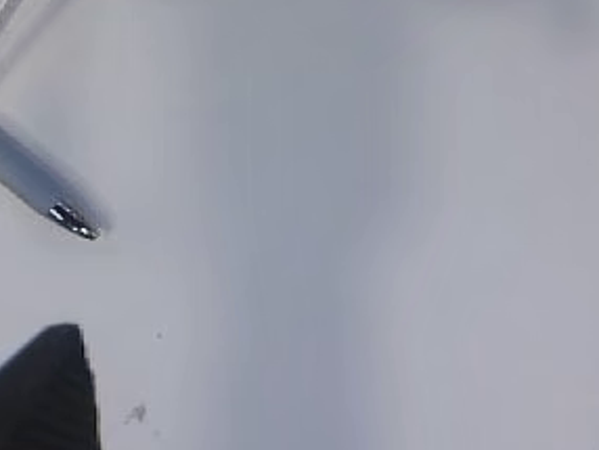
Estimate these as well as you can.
The camera sees the spot at pixel (x=522, y=405) at a depth of 33.0 centimeters.
The distance separating the spot at pixel (x=84, y=24) and the spot at pixel (x=382, y=386) is roughly 15.3 centimeters.
Along the camera's viewing axis, the spot at pixel (x=162, y=294) is 34.7 centimeters out.
The 3D distance between the spot at pixel (x=187, y=65) and the spot at pixel (x=183, y=256) comes to 6.3 centimeters.
The direct distance between the spot at pixel (x=162, y=294) and the spot at pixel (x=522, y=405) works out to 12.3 centimeters.
The camera is separated from the spot at pixel (x=183, y=256) by 34.4 centimeters.
From where the picture was taken, the spot at pixel (x=382, y=386) is about 33.8 centimeters away.
